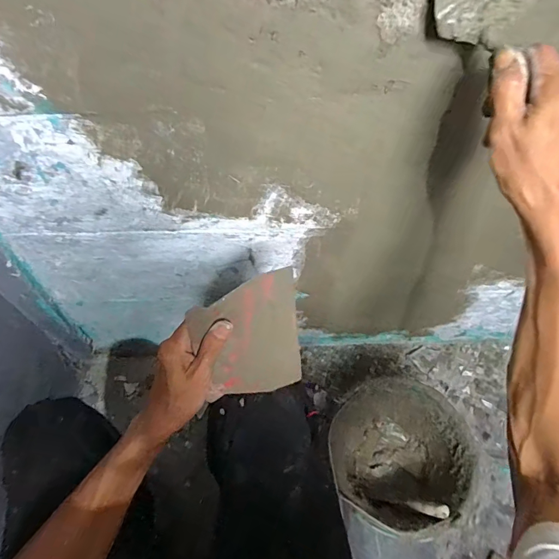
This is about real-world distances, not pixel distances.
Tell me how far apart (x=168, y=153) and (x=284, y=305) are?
23.9 centimetres

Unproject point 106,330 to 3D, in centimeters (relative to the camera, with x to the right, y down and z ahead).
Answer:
(-39.6, 11.8, 91.5)

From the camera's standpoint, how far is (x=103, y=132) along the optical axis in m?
0.47

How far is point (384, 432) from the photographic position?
2.951 ft

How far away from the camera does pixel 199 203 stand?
572 mm

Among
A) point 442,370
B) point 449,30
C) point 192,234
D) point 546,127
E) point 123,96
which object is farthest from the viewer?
point 442,370

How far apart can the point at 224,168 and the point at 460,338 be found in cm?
77.1

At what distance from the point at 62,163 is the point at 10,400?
1.511ft

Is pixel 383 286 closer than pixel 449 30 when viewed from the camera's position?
No

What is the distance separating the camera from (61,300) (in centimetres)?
77.9

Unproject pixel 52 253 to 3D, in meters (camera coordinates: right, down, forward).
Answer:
(-0.378, -0.043, 0.665)

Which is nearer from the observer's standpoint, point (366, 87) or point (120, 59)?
point (120, 59)

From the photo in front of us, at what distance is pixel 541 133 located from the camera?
311 millimetres

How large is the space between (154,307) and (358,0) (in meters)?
0.65

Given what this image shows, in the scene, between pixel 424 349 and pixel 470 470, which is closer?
pixel 470 470

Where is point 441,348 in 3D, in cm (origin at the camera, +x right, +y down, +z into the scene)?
(41.5, 17.8, 102.3)

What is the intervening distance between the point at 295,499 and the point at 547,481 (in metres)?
0.28

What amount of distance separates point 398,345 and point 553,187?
0.75m

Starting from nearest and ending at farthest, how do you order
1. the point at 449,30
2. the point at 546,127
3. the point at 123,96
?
1. the point at 546,127
2. the point at 449,30
3. the point at 123,96

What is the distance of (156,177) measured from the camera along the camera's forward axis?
21.05 inches

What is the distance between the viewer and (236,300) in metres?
0.46

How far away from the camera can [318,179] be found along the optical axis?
0.55 metres

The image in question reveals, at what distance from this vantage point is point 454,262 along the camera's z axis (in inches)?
29.39
